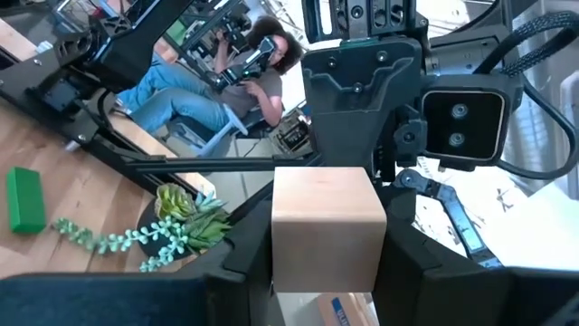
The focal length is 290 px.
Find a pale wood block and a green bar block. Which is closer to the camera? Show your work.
Pale wood block: pixel (328, 215), depth ≈ 8.4 cm
Green bar block: pixel (27, 212), depth ≈ 29.4 cm
Comparison: 8.4 < 29.4
Closer to the camera: pale wood block
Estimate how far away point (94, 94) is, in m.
0.421
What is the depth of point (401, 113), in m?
0.187
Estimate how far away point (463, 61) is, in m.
0.208
